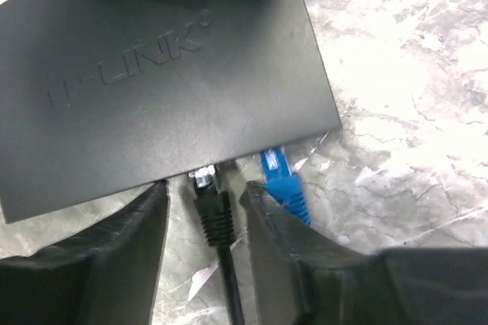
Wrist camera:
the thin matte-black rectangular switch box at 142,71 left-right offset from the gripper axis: left by 1.0 inches
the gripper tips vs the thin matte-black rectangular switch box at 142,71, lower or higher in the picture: lower
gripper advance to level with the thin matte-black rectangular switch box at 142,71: 1.2 inches
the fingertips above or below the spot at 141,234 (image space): above
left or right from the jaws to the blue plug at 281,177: right
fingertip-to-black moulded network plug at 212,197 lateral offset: right by 0.1 inches
